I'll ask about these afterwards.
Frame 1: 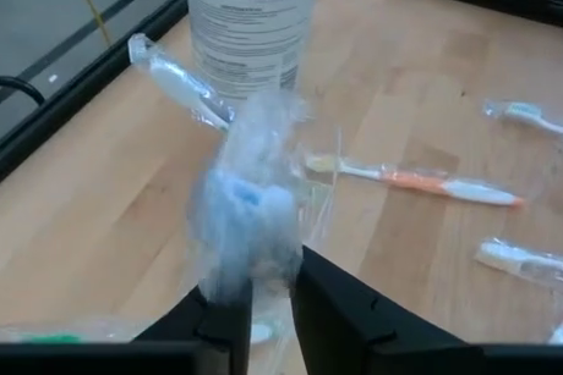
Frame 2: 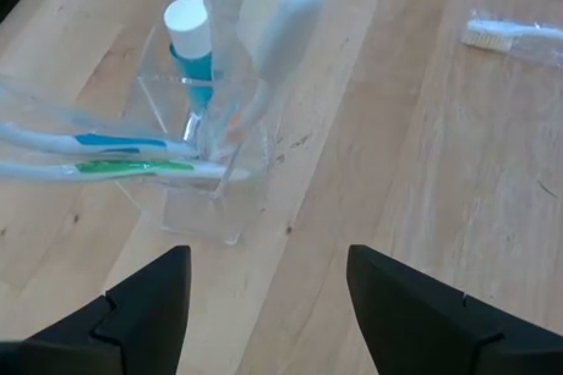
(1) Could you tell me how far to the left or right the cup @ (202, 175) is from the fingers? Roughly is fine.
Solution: 1 inch left
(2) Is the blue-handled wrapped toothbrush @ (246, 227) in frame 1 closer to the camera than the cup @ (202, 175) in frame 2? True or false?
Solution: true
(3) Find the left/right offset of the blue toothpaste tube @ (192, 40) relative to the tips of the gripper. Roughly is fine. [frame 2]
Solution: 1 inch left
